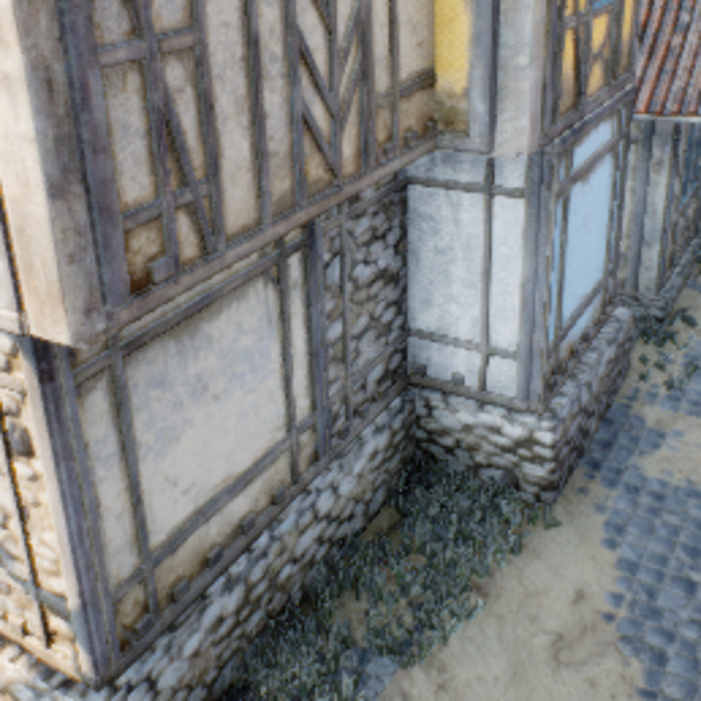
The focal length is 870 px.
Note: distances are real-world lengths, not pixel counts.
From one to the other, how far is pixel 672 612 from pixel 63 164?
6886 mm

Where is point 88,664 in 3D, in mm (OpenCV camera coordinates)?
(-1898, 2211, 6416)

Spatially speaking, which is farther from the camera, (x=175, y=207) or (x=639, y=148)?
(x=639, y=148)

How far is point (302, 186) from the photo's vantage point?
20.4 ft

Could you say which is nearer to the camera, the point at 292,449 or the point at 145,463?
the point at 145,463

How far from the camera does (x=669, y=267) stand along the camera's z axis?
14098mm

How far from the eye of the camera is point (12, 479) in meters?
5.93

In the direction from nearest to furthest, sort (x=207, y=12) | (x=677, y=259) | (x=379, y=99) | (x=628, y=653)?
1. (x=207, y=12)
2. (x=379, y=99)
3. (x=628, y=653)
4. (x=677, y=259)

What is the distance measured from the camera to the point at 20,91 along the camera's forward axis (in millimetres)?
4080

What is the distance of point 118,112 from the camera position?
4.53 m

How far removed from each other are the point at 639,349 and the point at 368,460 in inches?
220

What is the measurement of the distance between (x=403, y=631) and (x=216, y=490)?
2.31 meters

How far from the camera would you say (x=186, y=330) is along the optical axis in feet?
21.1

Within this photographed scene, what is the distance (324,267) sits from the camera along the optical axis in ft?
26.3

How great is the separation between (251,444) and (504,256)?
3310 mm

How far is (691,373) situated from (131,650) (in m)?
8.16

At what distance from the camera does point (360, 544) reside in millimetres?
9071

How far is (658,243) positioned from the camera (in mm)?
13028

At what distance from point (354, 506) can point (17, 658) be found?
3.60 metres

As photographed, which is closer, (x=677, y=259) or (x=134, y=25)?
(x=134, y=25)

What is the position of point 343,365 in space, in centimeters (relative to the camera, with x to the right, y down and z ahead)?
(-9, 11, 876)

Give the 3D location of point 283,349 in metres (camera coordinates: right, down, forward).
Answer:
(-0.61, -0.05, 7.68)

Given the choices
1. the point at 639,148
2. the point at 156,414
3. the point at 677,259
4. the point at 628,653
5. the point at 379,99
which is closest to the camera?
the point at 156,414
